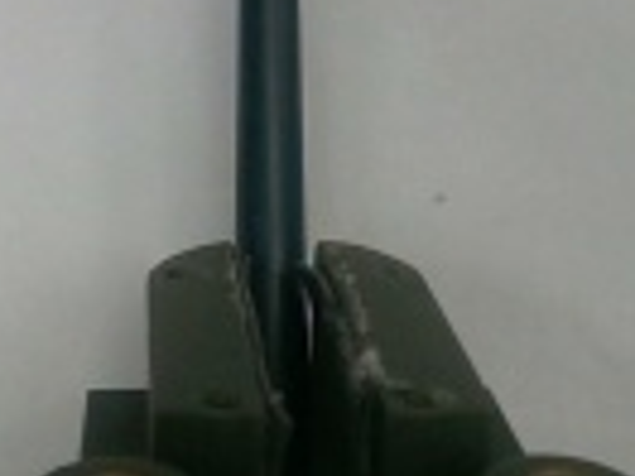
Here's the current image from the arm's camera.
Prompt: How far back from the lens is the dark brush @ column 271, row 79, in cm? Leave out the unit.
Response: 10.6

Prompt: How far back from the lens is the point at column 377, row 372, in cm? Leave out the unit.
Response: 8.1

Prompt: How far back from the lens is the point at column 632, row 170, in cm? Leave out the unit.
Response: 12.7

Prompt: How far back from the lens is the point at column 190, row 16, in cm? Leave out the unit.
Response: 12.4

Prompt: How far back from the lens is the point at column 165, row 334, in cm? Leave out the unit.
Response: 8.5

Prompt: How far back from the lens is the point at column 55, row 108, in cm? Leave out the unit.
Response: 12.0

